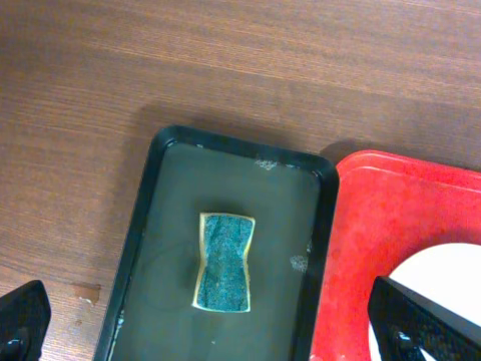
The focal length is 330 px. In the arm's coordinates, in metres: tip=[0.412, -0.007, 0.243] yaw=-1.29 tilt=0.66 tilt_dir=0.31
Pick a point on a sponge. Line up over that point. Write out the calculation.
Sponge: pixel (222, 290)
Where the gripper would land: (213, 263)
Error right in the image ≈ 0.009 m
Error up in the image ≈ -0.024 m
Image right, in the arm's axes = (cos(yaw), sin(yaw)) = (cos(-1.29), sin(-1.29)) = (0.277, -0.961)
Image up, in the arm's axes = (-sin(yaw), cos(yaw)) = (0.961, 0.277)
Move = error right × image right + error up × image up = 0.009 × (0.277, -0.961) + (-0.024) × (0.961, 0.277) = (-0.021, -0.015) m
Goal = tip + move = (0.412, -0.007) + (-0.021, -0.015) = (0.391, -0.022) m
Length of the move = √((-0.021)² + (-0.015)²) = 0.026 m
Already lined up (within 0.02 m)? 0.026 ≥ 0.02, so no
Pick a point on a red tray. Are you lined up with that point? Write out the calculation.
Red tray: pixel (416, 205)
Where the gripper would land: (213, 263)
Error right in the image ≈ 0.218 m
Error up in the image ≈ 0.063 m
Image right, in the arm's axes = (cos(yaw), sin(yaw)) = (cos(-1.29), sin(-1.29)) = (0.277, -0.961)
Image up, in the arm's axes = (-sin(yaw), cos(yaw)) = (0.961, 0.277)
Move = error right × image right + error up × image up = 0.218 × (0.277, -0.961) + 0.063 × (0.961, 0.277) = (0.121, -0.192) m
Goal = tip + move = (0.412, -0.007) + (0.121, -0.192) = (0.533, -0.199) m
Length of the move = √(0.121² + (-0.192)²) = 0.227 m
Lined up (within 0.02 m)? 0.227 ≥ 0.02, so no
